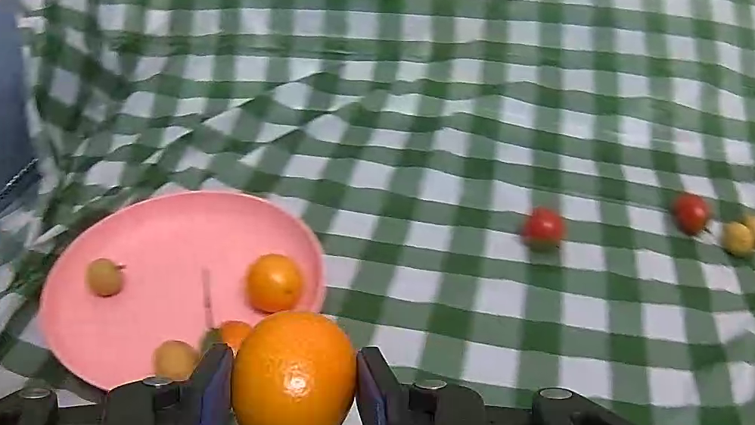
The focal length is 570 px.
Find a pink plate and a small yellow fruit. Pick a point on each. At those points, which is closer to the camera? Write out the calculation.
Pink plate: at (165, 239), depth ~ 44.1 cm
Small yellow fruit: at (737, 239), depth ~ 36.5 cm
Compare the depths: 36.5 < 44.1
Closer to the camera: small yellow fruit
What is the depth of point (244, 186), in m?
0.502
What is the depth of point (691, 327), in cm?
32.4
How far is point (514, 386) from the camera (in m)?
0.315
